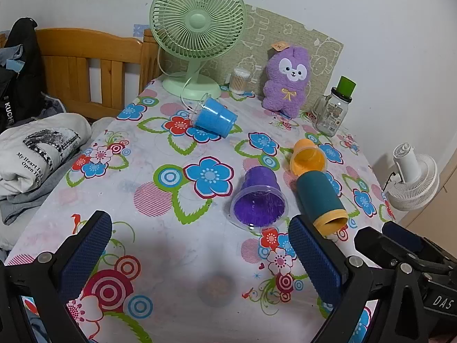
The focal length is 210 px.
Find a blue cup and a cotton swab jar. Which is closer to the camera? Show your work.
Blue cup: pixel (214, 118), depth ≈ 42.1 cm
Cotton swab jar: pixel (240, 80), depth ≈ 63.1 cm
Comparison: 42.1 < 63.1
Answer: blue cup
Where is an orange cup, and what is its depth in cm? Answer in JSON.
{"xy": [307, 156], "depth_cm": 40.3}
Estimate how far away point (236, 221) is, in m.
0.295
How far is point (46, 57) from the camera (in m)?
0.666
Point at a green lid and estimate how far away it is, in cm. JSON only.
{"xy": [345, 86], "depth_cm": 48.7}
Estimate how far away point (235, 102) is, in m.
0.606
